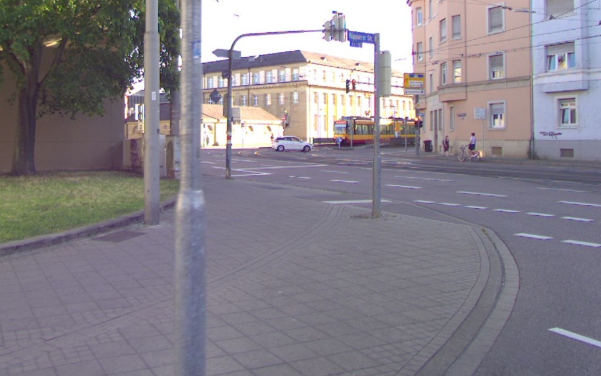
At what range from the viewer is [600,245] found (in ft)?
28.9

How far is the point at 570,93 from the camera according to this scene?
4006cm

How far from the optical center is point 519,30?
4249cm

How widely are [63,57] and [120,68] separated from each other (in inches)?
99.5

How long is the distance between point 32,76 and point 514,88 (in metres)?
34.8

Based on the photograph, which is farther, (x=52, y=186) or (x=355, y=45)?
(x=52, y=186)

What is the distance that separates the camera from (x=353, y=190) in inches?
660

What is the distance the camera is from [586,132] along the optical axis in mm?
39441

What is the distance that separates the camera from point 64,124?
867 inches

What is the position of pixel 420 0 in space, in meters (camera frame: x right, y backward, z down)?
(11.54, -58.40, -17.70)

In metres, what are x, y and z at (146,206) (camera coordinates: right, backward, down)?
(-2.66, -9.78, 0.32)

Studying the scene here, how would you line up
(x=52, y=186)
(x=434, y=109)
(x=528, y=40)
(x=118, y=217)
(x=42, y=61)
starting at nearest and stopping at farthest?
(x=118, y=217), (x=52, y=186), (x=42, y=61), (x=528, y=40), (x=434, y=109)

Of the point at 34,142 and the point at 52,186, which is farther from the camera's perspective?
the point at 34,142

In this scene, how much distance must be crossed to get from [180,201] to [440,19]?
133ft

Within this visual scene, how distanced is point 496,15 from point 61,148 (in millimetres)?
33995

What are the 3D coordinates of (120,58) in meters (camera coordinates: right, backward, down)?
(-5.50, -16.93, -3.78)

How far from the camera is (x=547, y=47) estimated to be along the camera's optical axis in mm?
40288

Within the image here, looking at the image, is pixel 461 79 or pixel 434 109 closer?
pixel 461 79

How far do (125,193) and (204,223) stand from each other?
380 cm

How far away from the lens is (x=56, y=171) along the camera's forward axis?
19.1 m

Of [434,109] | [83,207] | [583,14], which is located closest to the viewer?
[83,207]

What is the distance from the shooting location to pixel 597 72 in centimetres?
3846

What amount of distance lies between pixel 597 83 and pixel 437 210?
30800 millimetres
